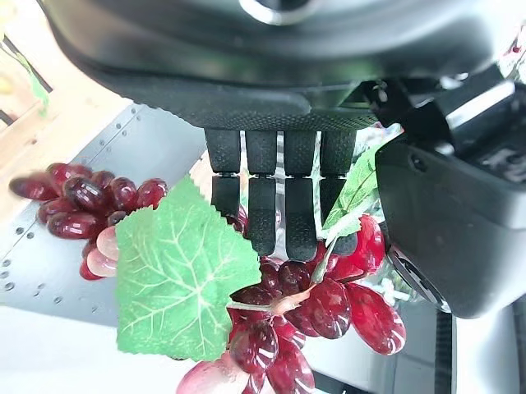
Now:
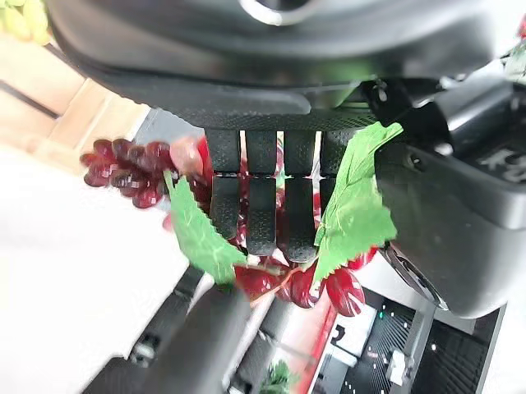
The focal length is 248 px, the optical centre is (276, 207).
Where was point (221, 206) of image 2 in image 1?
moved
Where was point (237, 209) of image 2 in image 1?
moved
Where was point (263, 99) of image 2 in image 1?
on the gripper
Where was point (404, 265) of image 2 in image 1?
on the gripper
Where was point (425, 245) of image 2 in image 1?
on the gripper
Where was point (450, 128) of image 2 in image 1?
on the gripper
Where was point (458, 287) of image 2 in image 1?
on the gripper
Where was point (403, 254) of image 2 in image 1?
on the gripper
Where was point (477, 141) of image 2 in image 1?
on the gripper
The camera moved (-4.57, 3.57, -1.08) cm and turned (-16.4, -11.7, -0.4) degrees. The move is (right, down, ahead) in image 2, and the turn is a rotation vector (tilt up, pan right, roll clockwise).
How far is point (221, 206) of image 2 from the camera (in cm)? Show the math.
In image 1: it moved, so can't triangulate
Depth ≈ 11.3 cm
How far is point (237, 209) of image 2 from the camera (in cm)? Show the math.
In image 1: it moved, so can't triangulate
Depth ≈ 11.4 cm
